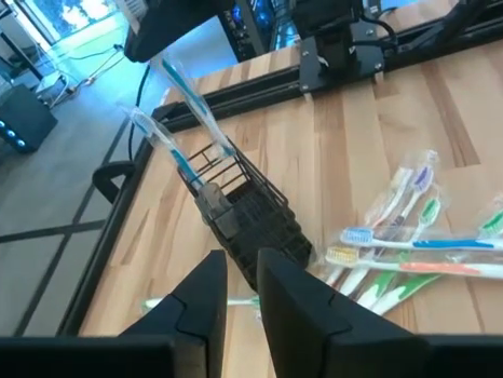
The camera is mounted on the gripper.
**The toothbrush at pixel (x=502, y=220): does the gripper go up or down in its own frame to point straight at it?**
The gripper should go down.

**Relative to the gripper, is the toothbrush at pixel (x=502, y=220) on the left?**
no

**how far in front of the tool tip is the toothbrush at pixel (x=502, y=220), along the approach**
Close to 18.6 centimetres.

